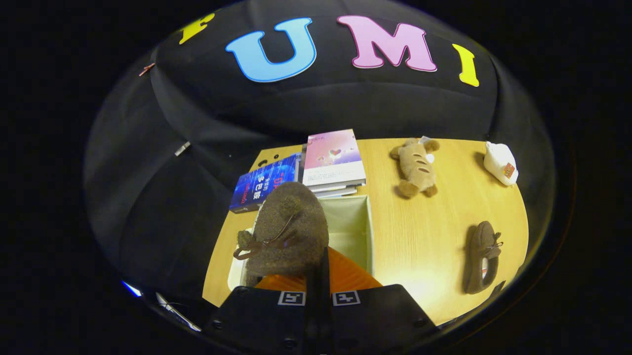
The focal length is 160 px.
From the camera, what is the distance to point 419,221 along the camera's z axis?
1.140ft

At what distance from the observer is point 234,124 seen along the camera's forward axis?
0.644 meters

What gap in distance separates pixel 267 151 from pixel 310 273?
0.718 m

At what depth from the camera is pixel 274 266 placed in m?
0.102

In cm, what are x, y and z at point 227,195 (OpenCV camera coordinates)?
(-52.0, 7.5, 80.6)

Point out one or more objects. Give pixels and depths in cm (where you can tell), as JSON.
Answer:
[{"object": "worktop", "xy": [424, 236], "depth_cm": 31.6}, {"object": "open storage box", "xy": [363, 232]}]

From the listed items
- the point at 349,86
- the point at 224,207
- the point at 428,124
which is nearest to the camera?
the point at 349,86

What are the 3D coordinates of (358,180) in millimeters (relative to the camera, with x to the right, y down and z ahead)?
(89, -10, 373)

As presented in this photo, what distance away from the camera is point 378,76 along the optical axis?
42.6 centimetres

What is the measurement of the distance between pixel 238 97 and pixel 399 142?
27.32 inches

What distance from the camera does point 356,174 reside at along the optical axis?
0.379 meters

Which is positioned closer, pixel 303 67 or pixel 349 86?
pixel 303 67

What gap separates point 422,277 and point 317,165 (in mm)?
428

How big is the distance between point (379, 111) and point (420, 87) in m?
0.226

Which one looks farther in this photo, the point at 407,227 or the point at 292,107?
the point at 292,107

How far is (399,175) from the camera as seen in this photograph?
1.491ft

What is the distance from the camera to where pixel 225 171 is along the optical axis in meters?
0.789

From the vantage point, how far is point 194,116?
554 millimetres
